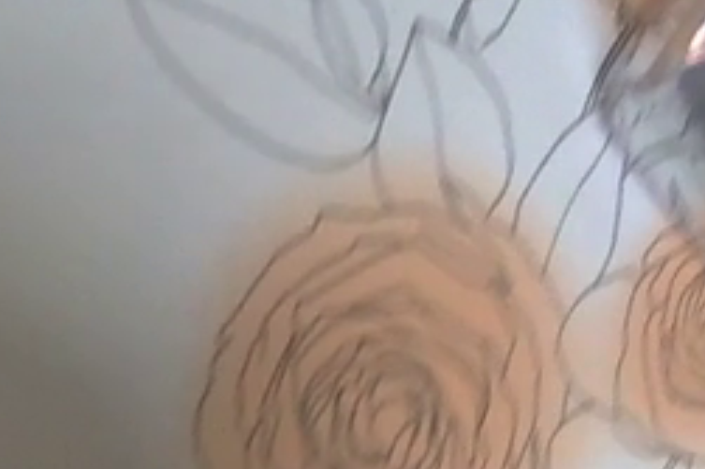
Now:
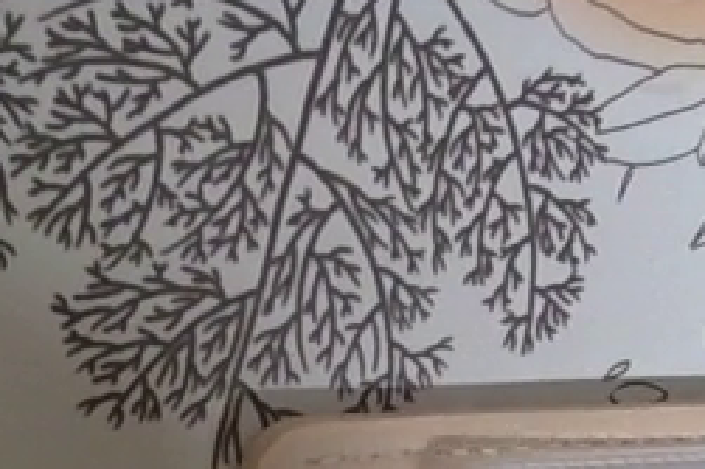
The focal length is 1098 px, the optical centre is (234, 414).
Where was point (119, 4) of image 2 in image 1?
out of view
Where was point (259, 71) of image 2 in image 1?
out of view
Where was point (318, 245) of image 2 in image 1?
out of view
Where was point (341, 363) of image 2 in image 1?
out of view
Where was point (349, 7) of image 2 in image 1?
out of view
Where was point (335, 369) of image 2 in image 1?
out of view
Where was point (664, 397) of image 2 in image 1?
out of view
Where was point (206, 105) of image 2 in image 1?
out of view
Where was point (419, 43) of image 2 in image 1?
out of view
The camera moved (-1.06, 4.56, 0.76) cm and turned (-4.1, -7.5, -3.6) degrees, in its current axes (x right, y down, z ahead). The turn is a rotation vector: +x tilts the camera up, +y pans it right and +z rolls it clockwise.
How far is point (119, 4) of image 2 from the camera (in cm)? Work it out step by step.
Same point in image 1: out of view, so can't triangulate
Depth ≈ 7.8 cm
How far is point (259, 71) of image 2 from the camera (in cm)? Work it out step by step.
Same point in image 1: out of view, so can't triangulate
Depth ≈ 8.3 cm
